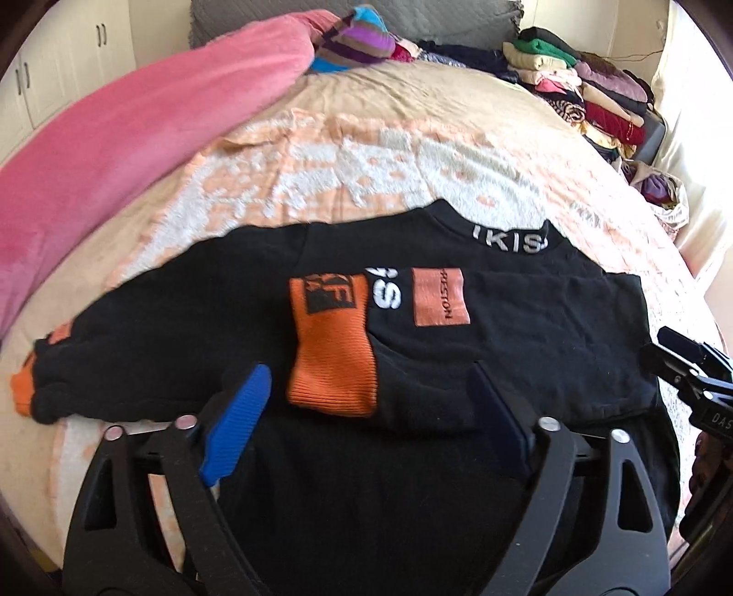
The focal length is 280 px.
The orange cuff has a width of 4.3 cm.
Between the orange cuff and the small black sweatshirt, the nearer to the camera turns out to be the orange cuff.
